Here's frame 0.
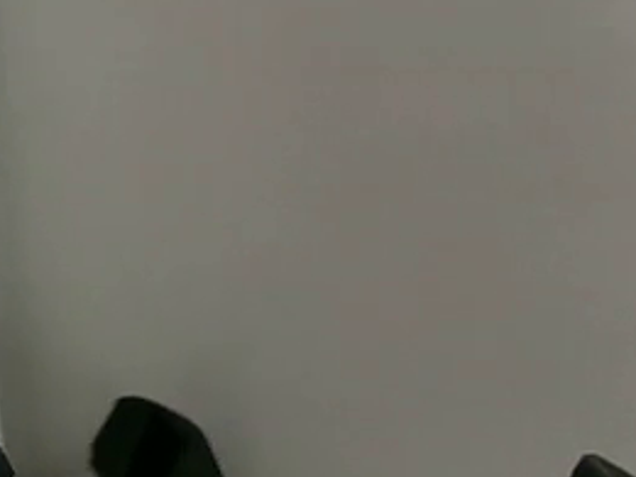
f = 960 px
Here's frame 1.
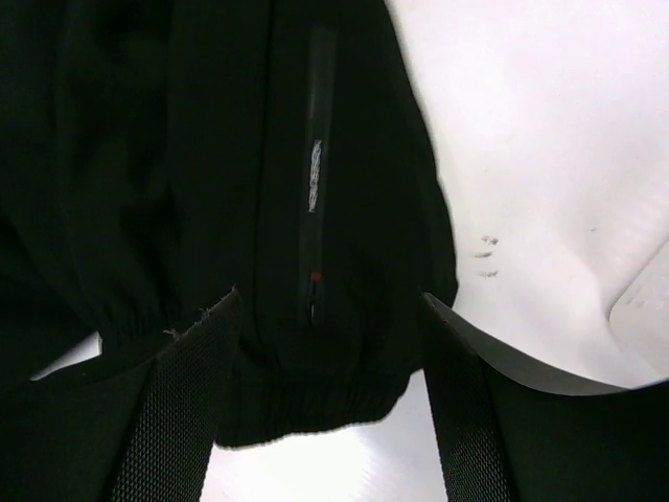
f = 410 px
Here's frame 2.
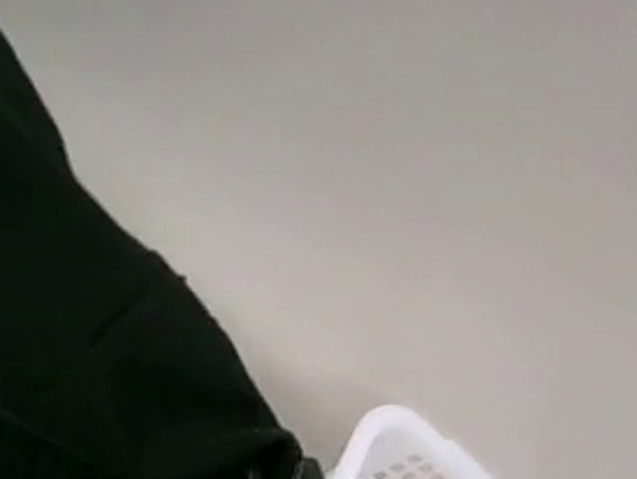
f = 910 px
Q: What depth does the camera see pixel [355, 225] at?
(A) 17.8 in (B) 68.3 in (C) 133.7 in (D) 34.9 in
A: (A) 17.8 in
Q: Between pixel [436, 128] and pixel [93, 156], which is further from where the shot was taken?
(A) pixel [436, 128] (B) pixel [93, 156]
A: (B) pixel [93, 156]
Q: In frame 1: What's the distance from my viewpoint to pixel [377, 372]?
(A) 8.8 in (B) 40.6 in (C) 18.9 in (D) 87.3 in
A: (A) 8.8 in
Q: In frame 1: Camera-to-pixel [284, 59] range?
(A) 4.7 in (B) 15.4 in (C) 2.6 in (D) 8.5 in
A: (D) 8.5 in
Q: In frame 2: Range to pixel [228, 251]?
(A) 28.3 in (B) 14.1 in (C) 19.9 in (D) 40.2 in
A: (C) 19.9 in
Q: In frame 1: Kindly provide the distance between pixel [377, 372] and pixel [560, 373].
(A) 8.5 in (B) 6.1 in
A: (B) 6.1 in
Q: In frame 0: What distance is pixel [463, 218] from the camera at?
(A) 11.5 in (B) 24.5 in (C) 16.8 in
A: (B) 24.5 in
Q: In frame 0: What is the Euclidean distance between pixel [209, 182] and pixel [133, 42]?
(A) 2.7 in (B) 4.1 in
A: (B) 4.1 in
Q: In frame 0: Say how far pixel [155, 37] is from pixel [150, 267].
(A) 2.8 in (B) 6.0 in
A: (B) 6.0 in
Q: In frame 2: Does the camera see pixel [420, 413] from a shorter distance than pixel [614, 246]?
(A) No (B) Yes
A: (A) No
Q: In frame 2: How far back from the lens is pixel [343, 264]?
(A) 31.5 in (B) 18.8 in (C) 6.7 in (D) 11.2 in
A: (B) 18.8 in
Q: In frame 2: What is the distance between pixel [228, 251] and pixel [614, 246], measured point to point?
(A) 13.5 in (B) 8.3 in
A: (B) 8.3 in
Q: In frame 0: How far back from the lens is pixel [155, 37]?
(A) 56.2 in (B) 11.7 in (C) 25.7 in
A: (C) 25.7 in
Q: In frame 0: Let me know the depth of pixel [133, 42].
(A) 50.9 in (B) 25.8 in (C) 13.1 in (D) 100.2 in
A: (B) 25.8 in
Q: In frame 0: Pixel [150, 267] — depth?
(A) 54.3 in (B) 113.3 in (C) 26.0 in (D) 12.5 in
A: (C) 26.0 in
